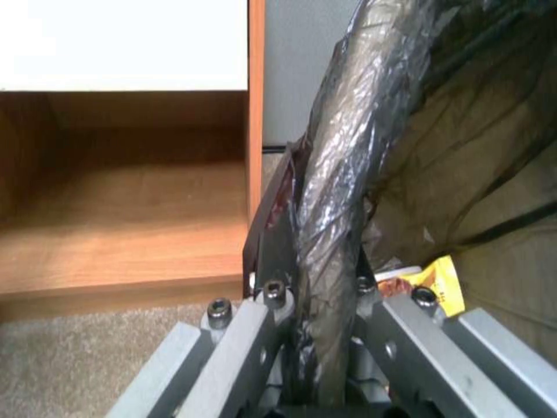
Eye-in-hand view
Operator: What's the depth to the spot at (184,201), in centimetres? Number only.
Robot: 49
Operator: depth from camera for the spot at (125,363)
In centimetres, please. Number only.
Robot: 40
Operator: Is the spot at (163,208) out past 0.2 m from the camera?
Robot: Yes.
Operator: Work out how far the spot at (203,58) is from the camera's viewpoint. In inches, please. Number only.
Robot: 8
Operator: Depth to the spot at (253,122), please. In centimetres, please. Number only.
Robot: 27
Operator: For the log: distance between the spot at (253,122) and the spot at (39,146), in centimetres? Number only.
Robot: 47
